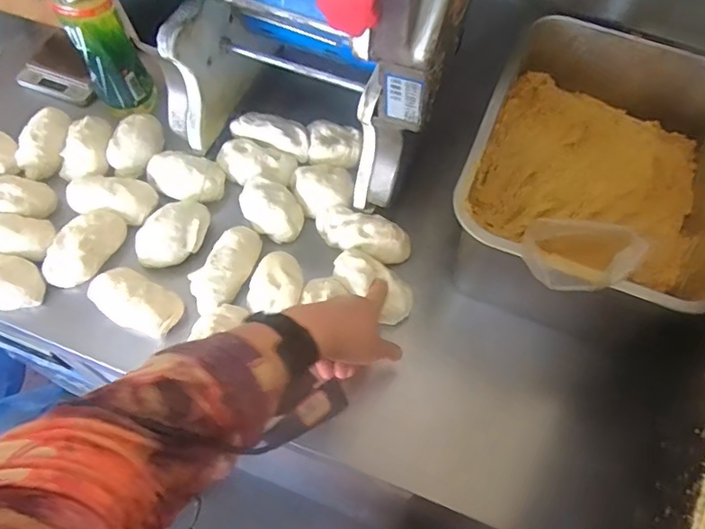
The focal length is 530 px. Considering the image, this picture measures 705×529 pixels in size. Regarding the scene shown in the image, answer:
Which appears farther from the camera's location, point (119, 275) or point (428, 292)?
point (428, 292)

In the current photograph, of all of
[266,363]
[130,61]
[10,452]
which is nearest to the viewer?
[10,452]

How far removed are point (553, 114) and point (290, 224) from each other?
1.112ft

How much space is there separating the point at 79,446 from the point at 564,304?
0.461m

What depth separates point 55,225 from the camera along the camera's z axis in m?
0.633

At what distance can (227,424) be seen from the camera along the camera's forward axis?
0.352m

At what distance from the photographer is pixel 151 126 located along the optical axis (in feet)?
2.298

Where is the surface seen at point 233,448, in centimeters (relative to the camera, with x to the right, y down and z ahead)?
(-8.1, 12.6, 36.0)

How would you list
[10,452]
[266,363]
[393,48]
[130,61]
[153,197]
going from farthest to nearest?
[130,61] > [153,197] > [393,48] > [266,363] > [10,452]

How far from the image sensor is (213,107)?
67.4cm

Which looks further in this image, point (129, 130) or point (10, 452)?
point (129, 130)

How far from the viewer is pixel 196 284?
1.922 feet

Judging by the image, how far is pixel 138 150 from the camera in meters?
0.677

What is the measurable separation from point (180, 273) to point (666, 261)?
53.8 cm

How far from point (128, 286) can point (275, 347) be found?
0.252 metres

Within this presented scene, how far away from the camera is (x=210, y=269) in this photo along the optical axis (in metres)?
0.592

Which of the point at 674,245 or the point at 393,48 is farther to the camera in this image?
the point at 674,245

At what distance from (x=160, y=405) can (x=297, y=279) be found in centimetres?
26.7

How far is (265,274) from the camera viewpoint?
0.585 metres

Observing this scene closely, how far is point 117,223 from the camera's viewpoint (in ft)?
2.051

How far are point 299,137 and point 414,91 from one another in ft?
0.818

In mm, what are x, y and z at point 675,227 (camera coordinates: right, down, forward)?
(355, -40, 569)

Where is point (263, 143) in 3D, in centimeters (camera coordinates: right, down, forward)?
(-11.2, -15.2, 69.0)
